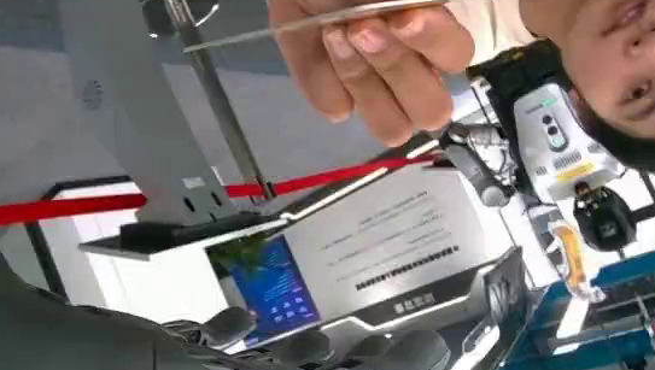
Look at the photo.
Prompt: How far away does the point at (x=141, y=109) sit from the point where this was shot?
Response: 1.434 meters

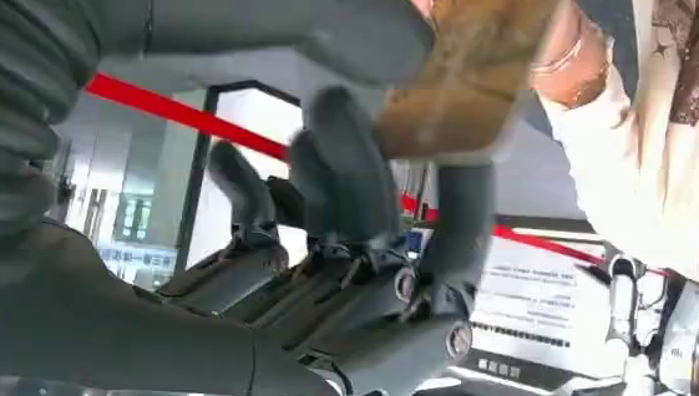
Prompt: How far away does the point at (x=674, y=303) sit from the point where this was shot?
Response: 1.602 meters

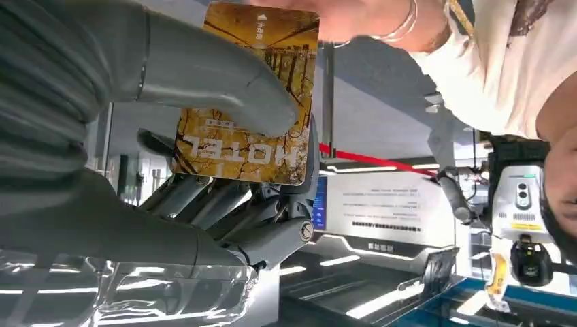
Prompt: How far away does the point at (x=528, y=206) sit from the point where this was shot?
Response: 1.434 meters

